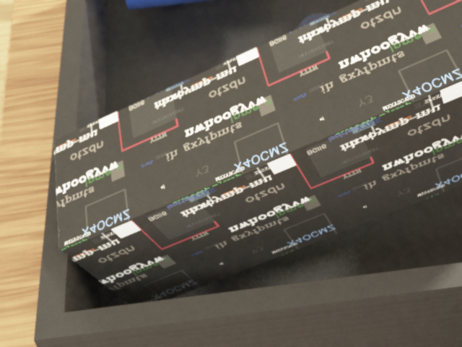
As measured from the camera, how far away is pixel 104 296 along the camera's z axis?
384 millimetres

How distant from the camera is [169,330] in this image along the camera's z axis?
289 millimetres

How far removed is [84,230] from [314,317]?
10.4 cm

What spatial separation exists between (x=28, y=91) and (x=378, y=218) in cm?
26.3

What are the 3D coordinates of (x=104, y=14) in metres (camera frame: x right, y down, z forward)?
(-0.096, -0.120, 0.550)

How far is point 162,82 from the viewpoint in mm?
506

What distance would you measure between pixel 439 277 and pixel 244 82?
117mm

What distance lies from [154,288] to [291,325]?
8.1 cm

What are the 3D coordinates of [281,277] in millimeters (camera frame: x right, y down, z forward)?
(27, 55, 385)

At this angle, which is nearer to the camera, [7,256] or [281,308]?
[281,308]

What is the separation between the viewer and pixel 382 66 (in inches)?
11.51

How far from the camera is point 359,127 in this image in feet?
0.933

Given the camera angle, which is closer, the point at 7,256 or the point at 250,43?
the point at 7,256

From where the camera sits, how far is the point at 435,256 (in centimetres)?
38.8

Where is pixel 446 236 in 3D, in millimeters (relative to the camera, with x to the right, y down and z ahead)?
(118, 35, 397)

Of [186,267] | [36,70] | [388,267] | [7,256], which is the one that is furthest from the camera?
[36,70]

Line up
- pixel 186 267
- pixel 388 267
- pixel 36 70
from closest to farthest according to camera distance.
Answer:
pixel 186 267 → pixel 388 267 → pixel 36 70

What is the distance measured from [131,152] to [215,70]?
53 mm

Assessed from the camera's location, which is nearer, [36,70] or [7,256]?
[7,256]

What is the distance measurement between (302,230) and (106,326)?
3.97 inches

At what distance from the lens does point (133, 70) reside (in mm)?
517

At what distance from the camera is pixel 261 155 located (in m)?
0.293

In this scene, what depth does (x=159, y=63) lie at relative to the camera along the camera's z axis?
0.521 metres
